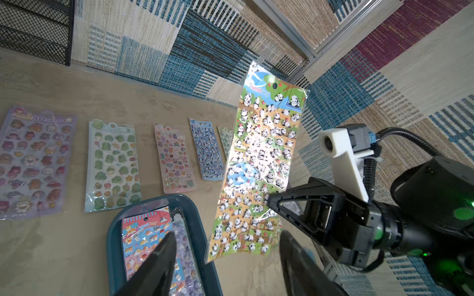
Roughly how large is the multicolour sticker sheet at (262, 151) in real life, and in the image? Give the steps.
Actual size ≈ 20.9 cm
Opposite edges: (242, 251), (278, 79)
Size in pixels = √((278 - 242)² + (251 - 79)²) = 176 px
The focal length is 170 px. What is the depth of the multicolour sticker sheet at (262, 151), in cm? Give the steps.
Depth = focal length × actual size / size in pixels = 170 × 20.9 / 176 = 20.2 cm
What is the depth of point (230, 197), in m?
0.196
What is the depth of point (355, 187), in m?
0.194
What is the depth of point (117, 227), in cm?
29.1
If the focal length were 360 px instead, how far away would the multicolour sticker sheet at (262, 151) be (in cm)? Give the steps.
Depth = focal length × actual size / size in pixels = 360 × 20.9 / 176 = 42.7 cm
